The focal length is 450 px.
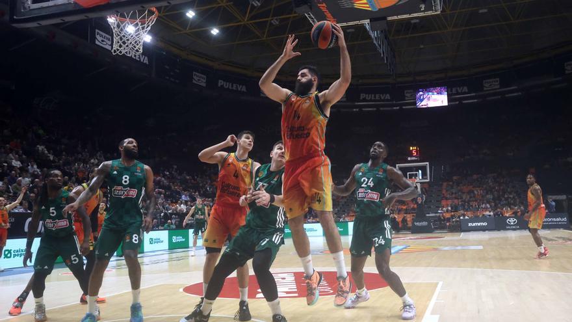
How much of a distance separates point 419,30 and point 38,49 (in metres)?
21.1

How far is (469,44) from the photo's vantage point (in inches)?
1212

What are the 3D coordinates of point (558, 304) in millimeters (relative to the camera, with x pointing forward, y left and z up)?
(5824, -3518, -1858)

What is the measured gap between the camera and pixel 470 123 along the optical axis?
119ft

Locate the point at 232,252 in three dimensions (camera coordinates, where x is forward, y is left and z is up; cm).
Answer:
(487, 58, -98)

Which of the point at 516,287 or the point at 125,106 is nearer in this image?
the point at 516,287

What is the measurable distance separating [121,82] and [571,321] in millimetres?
25305

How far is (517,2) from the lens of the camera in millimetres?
23250

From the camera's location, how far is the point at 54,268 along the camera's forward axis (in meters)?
13.1

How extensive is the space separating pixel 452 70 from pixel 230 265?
32.0 meters

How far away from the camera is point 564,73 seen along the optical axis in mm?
28219

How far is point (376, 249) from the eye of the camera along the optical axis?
577 centimetres

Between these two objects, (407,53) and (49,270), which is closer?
(49,270)

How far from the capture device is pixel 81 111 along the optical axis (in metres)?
26.6

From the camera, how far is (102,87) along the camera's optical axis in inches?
1025

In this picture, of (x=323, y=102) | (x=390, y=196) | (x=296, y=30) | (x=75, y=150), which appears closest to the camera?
(x=323, y=102)

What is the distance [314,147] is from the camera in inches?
175

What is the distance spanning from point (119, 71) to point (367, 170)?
70.1ft

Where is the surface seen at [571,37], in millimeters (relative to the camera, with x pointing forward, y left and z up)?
(28703, -18165, 7871)

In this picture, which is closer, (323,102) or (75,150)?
(323,102)

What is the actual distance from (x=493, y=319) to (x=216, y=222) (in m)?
3.49

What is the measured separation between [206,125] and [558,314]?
30.1 meters

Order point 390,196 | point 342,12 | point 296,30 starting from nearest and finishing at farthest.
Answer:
point 390,196 → point 342,12 → point 296,30
